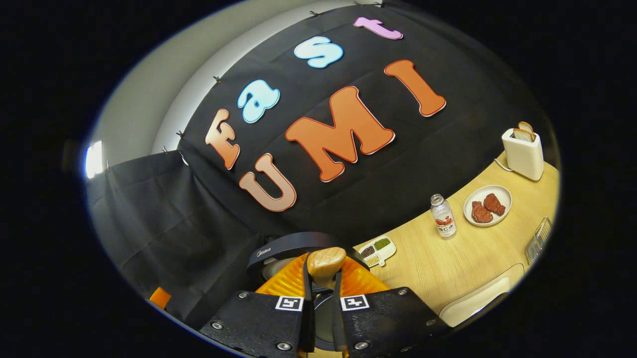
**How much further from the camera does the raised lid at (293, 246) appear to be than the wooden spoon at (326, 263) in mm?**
105

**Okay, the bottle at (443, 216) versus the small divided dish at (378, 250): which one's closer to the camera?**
bottle

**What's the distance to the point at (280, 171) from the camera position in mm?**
717

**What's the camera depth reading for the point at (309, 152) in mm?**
647

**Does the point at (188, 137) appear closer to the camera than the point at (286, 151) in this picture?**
no

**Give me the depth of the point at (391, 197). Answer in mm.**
643

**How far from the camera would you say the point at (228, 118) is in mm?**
695

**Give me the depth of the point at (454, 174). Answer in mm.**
534

